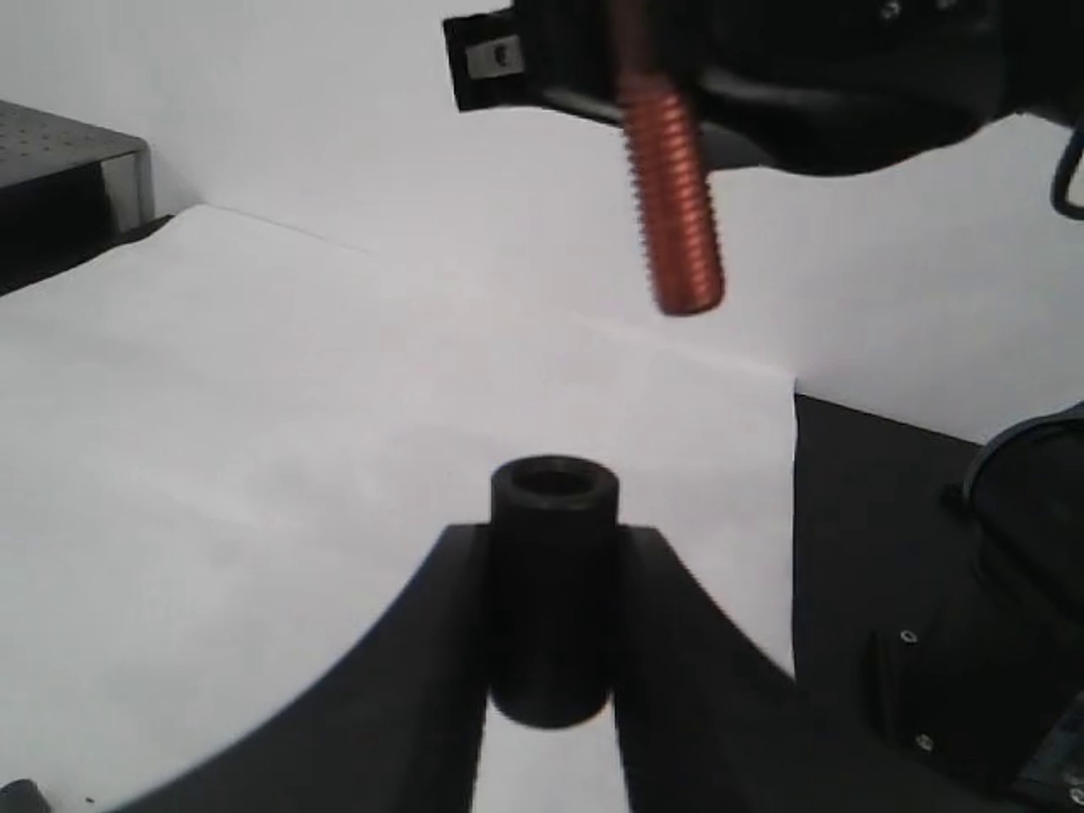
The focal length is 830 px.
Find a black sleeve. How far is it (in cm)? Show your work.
Pixel: (554, 593)
Edges: (528, 725), (562, 456)
Size in pixels = sqrt((562 - 528)^2 + (725 - 456)^2) = 271 px
Physical size ≈ 3.6 cm
Distance = focal length * physical size / size in pixels = 830 * 3.6 / 271 = 11.0 cm
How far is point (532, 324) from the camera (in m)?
0.689
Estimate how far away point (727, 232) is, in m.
0.657
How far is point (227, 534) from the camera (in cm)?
44.0
